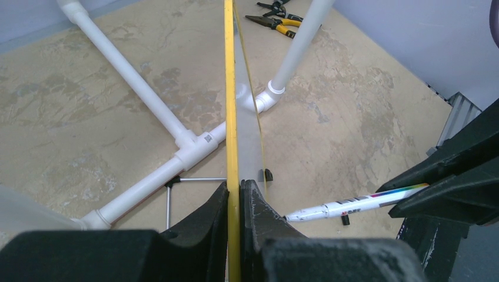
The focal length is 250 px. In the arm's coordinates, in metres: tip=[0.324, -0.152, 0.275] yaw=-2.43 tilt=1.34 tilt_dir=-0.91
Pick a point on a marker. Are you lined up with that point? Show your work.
Marker: at (342, 208)
Where the gripper would land if lowered straight down: (239, 184)
Offset right in the image ~ 0.070 m
Offset up in the image ~ -0.008 m
Image right, in the arm's axes = (cos(yaw), sin(yaw)) = (cos(-2.43), sin(-2.43)) = (-0.757, -0.653)
Image up, in the arm's axes = (-sin(yaw), cos(yaw)) = (0.653, -0.757)
Move = offset right * image right + offset up * image up = 0.070 * (-0.757, -0.653) + (-0.008) * (0.653, -0.757) = (-0.058, -0.040) m
Goal = tip + move = (0.324, -0.152) + (-0.058, -0.040) = (0.266, -0.192) m
Distance to move = sqrt((-0.058)**2 + (-0.040)**2) = 0.070 m
Lined up (within 0.02 m)? 0.070 >= 0.02, so no
